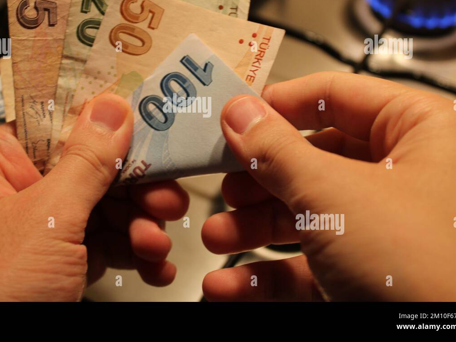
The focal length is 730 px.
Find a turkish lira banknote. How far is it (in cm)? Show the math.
Position in the image: (157, 38)
Edge pixels: (86, 62), (283, 30)
Size in the image = sqrt((283 - 86)**2 + (62 - 30)**2) = 200 px
Actual size ~ 8.5 cm
Depth = focal length * actual size / size in the image = 730 * 8.5 / 200 = 31.0 cm
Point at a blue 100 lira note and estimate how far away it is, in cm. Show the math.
Position in the image: (181, 117)
Edge pixels: (156, 180), (210, 49)
Size in the image = sqrt((210 - 156)**2 + (180 - 49)**2) = 142 px
Actual size ~ 6.0 cm
Depth = focal length * actual size / size in the image = 730 * 6.0 / 142 = 30.8 cm
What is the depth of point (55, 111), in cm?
31.3
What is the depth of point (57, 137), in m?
0.313
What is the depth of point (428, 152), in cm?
26.3
